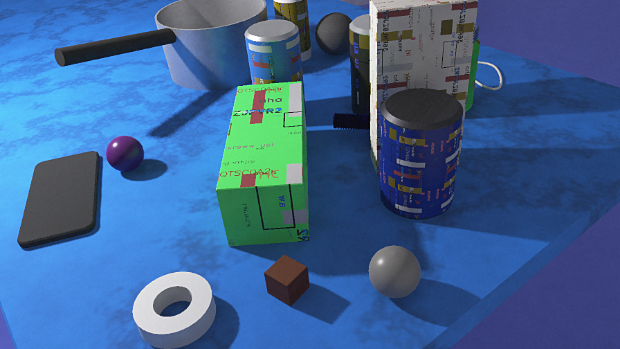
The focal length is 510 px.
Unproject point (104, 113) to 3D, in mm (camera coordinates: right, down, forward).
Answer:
(-296, -88, 738)

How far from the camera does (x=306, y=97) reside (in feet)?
2.391

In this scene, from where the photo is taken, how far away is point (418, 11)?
46.4 centimetres

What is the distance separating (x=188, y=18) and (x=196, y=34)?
0.506 ft

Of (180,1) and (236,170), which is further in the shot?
(180,1)

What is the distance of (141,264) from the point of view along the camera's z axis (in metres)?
0.483

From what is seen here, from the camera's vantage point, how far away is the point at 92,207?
0.547 m

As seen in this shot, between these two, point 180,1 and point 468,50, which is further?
point 180,1

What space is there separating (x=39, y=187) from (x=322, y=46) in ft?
1.501

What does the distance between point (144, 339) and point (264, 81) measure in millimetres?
339

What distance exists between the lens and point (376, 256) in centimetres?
41.9

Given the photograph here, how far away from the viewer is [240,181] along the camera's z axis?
460 millimetres

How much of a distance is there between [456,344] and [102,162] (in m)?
0.895

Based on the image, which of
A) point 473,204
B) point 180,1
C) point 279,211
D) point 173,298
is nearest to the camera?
point 173,298

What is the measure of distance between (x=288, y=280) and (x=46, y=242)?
26.7 centimetres

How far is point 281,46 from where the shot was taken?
1.978ft

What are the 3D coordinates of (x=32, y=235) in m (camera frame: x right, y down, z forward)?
(-0.280, 0.062, 0.517)

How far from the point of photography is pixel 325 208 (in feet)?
1.739

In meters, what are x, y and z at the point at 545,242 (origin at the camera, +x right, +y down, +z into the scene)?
(0.216, 0.062, 0.468)

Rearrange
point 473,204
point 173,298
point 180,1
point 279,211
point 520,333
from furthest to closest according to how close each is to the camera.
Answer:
point 520,333, point 180,1, point 473,204, point 279,211, point 173,298

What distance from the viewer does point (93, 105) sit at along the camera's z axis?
2.495 ft

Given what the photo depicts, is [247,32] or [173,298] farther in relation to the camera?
[247,32]

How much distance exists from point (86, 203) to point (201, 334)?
0.232 meters
